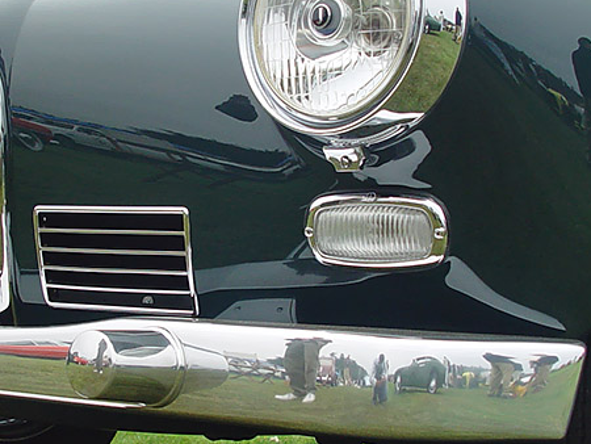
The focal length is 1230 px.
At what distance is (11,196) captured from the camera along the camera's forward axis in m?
1.87

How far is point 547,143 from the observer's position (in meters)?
1.55

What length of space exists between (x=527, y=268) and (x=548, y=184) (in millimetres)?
110

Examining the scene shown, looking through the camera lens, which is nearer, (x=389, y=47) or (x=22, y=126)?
(x=389, y=47)

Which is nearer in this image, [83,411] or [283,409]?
[283,409]

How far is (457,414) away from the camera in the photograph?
1470mm

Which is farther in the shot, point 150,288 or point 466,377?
point 150,288

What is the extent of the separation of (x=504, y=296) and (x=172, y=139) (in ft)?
1.71

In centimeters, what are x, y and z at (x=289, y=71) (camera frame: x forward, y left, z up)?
(164, 1, 20)

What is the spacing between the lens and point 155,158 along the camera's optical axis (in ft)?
5.78

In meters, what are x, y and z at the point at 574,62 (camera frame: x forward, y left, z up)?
(1.56, -0.35, 0.20)

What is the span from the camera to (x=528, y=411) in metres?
1.48

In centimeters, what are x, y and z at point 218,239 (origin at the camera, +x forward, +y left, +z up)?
(171, 11, -2)

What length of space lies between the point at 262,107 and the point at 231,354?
36 cm

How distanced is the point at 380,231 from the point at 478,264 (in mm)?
131

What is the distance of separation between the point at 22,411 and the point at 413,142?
80 cm

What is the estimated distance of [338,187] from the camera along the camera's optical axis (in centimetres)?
162

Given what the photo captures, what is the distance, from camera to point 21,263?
1.87m

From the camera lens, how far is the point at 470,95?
1547 mm

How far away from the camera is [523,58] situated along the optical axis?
1546mm

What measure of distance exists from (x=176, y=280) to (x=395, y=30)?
486 mm
